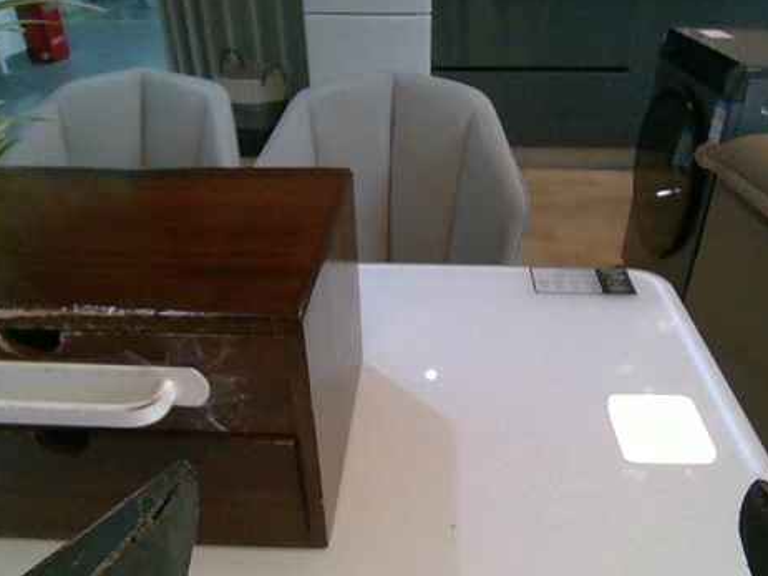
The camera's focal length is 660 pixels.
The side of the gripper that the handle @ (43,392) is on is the left.
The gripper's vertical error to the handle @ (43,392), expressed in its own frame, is 16 cm down.
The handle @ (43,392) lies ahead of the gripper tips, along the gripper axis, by 27 cm.
